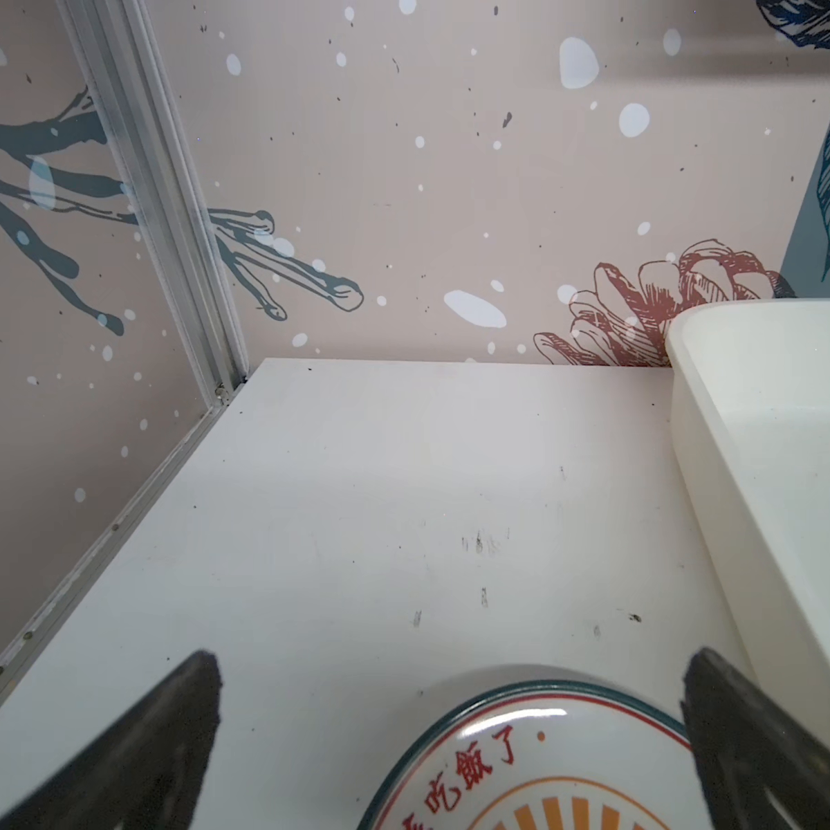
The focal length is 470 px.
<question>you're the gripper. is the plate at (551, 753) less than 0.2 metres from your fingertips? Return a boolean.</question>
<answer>true</answer>
